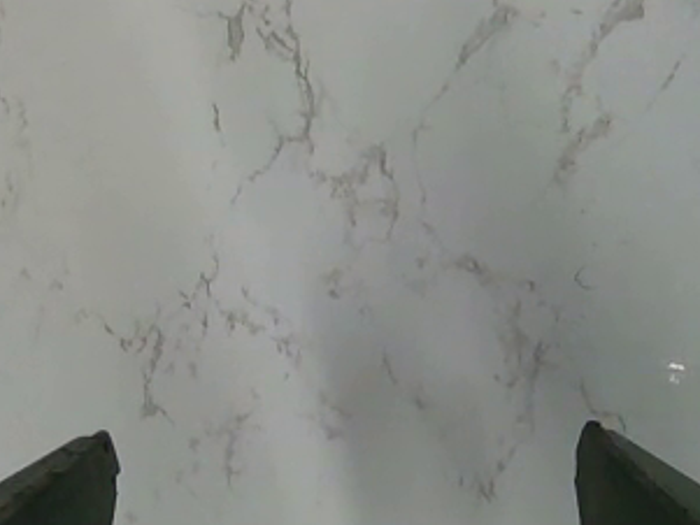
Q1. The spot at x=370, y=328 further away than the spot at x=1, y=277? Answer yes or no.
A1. no

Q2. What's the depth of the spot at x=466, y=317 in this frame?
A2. 0.201 m

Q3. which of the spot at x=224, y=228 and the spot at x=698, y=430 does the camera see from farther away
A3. the spot at x=224, y=228

